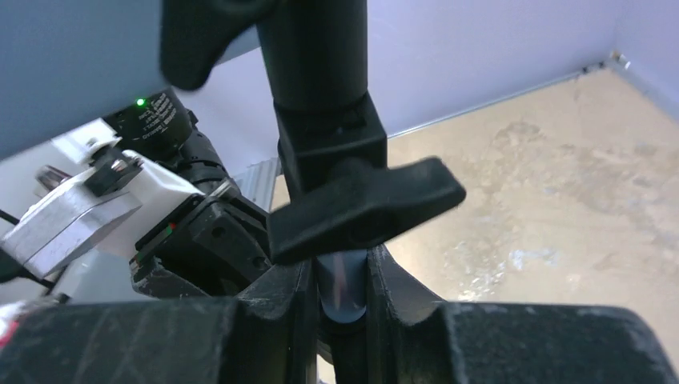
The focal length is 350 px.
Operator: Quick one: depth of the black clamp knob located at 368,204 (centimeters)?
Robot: 7.1 centimeters
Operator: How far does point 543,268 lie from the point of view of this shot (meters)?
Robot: 0.447 meters
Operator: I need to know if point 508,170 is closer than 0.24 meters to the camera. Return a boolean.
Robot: false
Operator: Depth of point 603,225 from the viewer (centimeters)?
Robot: 45.3 centimeters
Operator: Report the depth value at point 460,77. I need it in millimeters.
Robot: 716 millimeters
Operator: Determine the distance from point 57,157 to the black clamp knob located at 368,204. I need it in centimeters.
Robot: 74.9 centimeters
